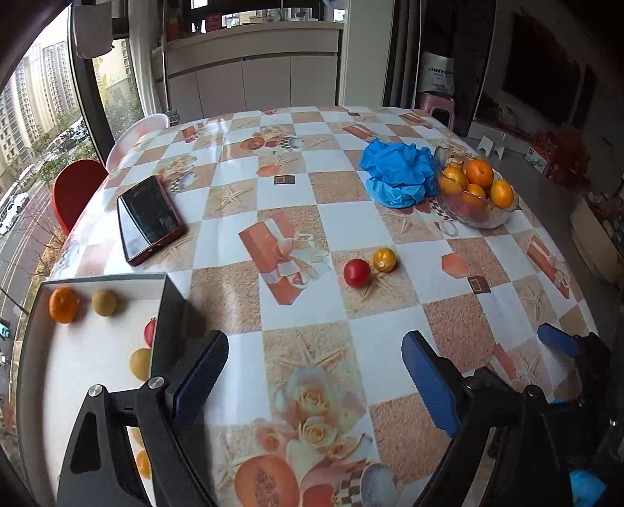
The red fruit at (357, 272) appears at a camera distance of 182 mm.
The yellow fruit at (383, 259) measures 22 mm across.
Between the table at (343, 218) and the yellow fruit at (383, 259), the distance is 70 mm.
